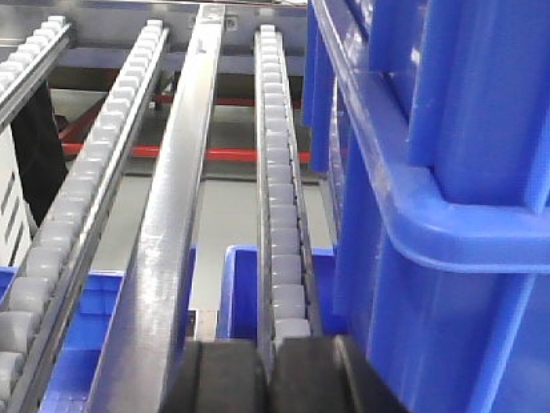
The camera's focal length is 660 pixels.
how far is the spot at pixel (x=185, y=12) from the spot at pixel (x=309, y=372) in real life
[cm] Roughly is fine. 96 centimeters
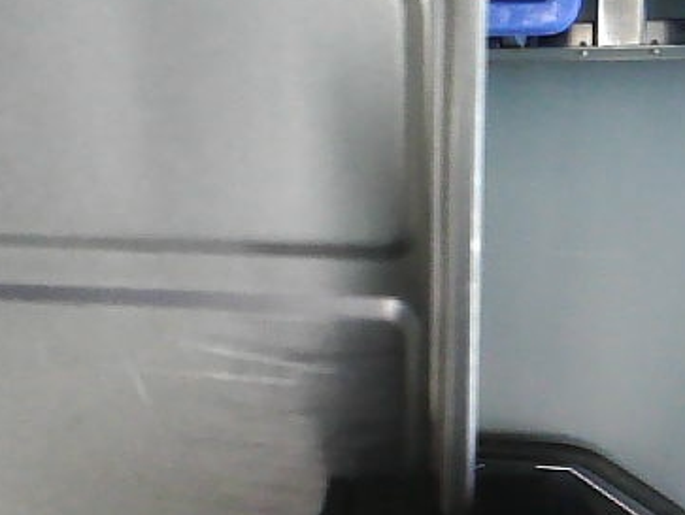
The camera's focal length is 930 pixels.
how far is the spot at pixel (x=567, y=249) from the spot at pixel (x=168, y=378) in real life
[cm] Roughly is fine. 88 centimeters
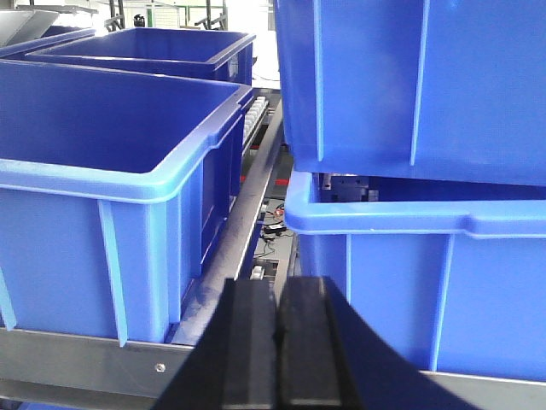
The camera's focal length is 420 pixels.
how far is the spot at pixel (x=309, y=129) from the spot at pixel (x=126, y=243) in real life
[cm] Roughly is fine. 16 centimeters
